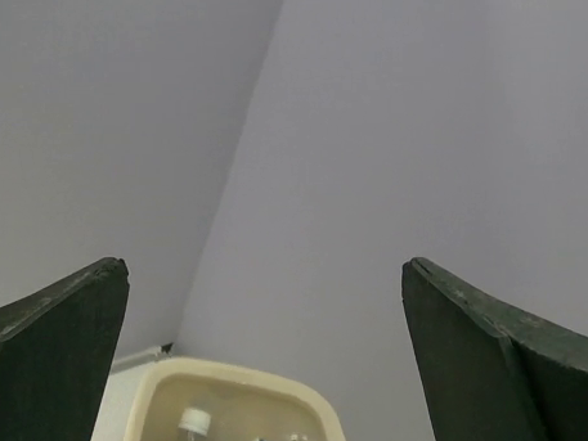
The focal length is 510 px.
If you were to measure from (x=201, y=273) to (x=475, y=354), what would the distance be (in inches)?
32.83

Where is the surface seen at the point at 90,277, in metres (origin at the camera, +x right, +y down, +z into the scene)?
(-0.051, 0.014, 0.125)

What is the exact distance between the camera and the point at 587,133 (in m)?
0.513

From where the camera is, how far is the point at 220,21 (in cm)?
68.6

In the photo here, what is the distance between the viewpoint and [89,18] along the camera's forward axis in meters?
0.557

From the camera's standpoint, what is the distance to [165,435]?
1.655ft

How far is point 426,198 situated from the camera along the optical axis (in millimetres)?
628

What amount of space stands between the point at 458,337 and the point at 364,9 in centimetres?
63.8

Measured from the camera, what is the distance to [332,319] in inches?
28.76

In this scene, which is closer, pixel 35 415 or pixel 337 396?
pixel 35 415

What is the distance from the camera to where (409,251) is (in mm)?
649

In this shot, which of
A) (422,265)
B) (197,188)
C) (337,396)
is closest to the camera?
(422,265)

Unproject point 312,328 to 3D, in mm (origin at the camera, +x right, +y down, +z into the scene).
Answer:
(27, 161, 755)

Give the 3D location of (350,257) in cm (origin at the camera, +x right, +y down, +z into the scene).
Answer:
(7.9, 5.2, 70.5)

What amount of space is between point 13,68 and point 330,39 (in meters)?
0.403

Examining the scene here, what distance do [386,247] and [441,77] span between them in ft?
0.734

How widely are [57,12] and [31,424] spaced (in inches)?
21.56

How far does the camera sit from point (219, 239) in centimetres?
86.9

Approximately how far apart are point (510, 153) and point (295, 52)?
1.132 ft

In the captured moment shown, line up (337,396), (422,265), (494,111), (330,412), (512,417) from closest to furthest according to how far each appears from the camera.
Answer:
(512,417) < (422,265) < (330,412) < (494,111) < (337,396)

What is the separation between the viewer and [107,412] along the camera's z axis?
29.44 inches

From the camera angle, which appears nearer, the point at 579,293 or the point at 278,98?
the point at 579,293

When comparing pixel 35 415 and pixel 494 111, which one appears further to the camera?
pixel 494 111
